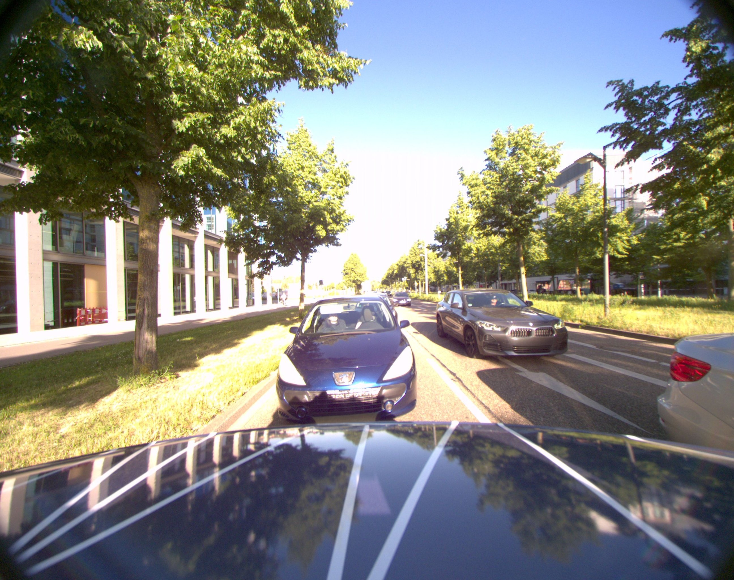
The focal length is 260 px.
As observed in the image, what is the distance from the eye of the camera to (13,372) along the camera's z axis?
6068 mm

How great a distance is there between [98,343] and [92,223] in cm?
671

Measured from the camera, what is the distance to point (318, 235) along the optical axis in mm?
12542

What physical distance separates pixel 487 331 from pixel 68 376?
8889mm

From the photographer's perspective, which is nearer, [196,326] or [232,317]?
[196,326]

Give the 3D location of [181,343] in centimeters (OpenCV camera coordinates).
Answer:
(-624, 169, 859)

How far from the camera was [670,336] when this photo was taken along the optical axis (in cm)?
666

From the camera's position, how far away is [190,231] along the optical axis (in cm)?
704

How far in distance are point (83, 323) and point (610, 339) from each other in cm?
2421

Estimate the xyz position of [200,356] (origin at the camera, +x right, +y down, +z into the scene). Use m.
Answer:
(-4.55, 1.71, 6.97)

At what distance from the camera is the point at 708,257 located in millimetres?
21621

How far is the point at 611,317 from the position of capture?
894cm

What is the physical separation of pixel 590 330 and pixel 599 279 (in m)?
58.4

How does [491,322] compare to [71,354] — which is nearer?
[491,322]

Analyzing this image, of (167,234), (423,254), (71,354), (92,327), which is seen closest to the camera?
(71,354)

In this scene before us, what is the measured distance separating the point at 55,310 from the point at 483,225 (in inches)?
998

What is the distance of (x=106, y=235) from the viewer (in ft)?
53.0

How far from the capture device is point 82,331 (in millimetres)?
11828

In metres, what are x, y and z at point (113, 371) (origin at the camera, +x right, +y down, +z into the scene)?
(-5.73, 1.76, 5.78)

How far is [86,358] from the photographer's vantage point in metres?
7.43

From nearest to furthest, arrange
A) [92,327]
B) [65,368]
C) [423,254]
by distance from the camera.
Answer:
[65,368] < [92,327] < [423,254]

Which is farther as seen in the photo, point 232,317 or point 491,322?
point 232,317

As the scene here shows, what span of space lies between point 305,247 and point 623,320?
45.1 ft
